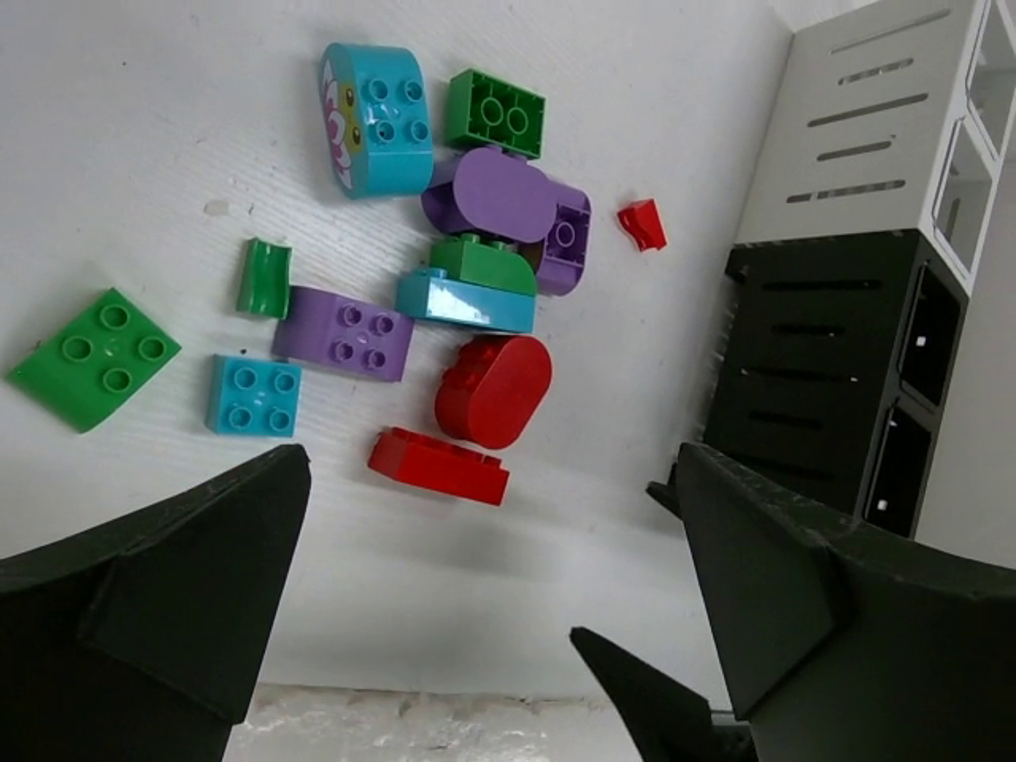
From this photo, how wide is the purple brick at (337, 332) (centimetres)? Around 3.2 cm.
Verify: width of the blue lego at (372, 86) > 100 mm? Nope.
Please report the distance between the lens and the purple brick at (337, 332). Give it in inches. Around 10.6 in.
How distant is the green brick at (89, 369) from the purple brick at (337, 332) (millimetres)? Around 92 mm.
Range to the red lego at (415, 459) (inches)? Around 11.3 in.
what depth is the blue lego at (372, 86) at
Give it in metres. Around 0.245 m.
